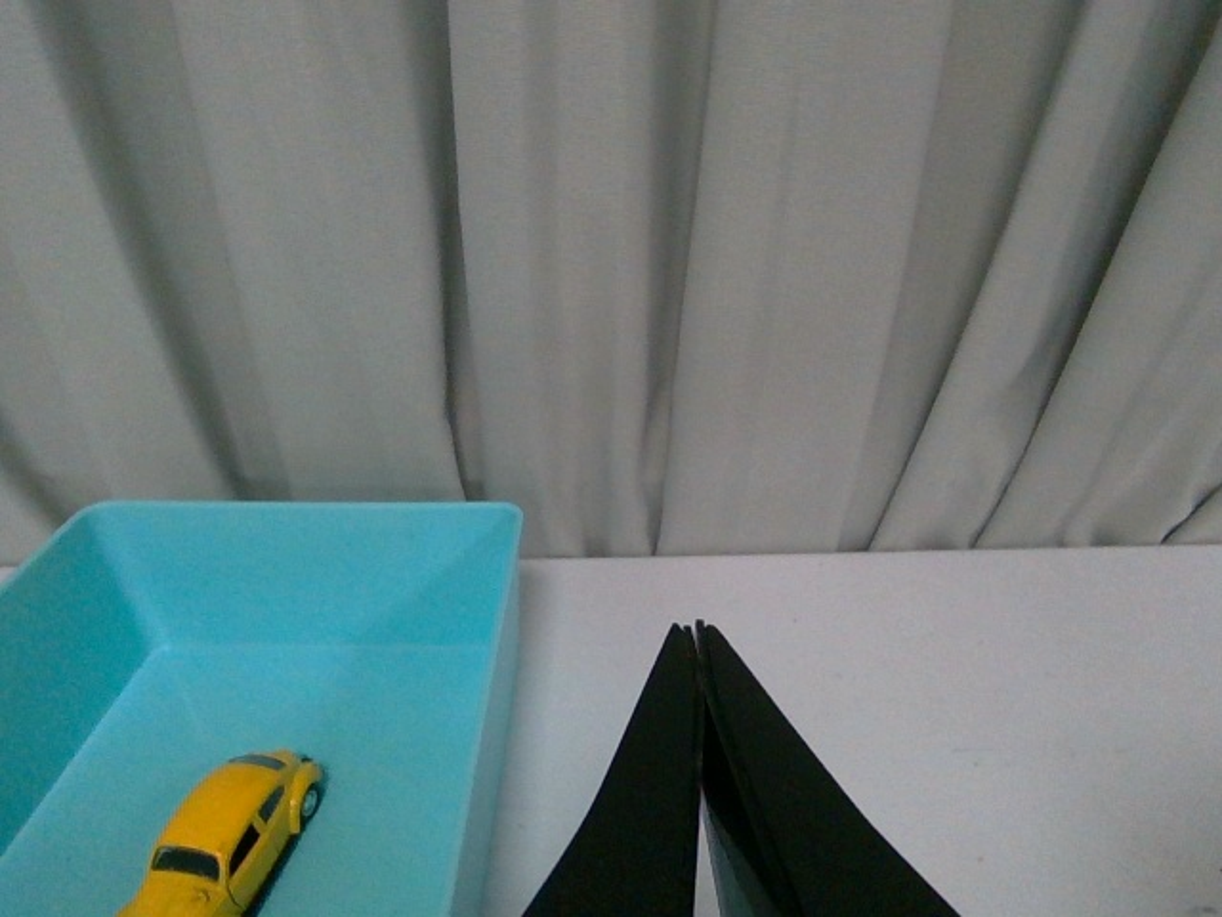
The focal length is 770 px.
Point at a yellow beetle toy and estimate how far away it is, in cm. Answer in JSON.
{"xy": [226, 835], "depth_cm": 30.0}
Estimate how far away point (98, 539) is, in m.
0.406
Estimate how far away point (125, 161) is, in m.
0.371
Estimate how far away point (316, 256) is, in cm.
38.2
